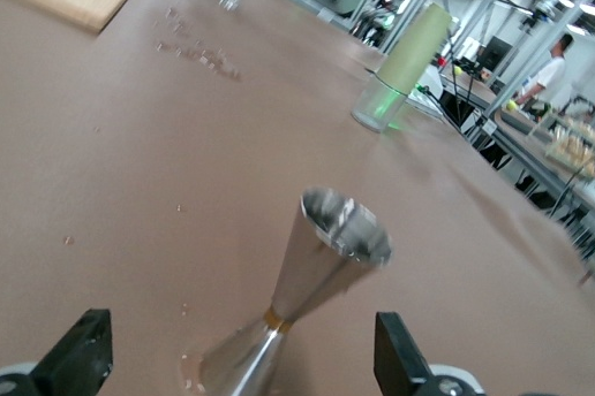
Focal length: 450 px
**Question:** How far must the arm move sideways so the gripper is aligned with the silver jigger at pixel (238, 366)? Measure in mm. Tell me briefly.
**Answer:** Probably 8 mm left.

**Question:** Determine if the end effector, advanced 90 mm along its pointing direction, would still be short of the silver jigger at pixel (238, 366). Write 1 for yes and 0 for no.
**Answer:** 0

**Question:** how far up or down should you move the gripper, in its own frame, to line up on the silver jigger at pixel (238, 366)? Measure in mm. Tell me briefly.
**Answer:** You'd move 52 mm down.

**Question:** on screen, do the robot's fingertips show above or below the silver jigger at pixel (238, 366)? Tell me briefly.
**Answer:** The robot's fingertips appear above the silver jigger at pixel (238, 366) in the photo.

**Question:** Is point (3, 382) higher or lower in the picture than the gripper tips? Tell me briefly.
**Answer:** In the picture, point (3, 382) appears lower than the gripper tips.

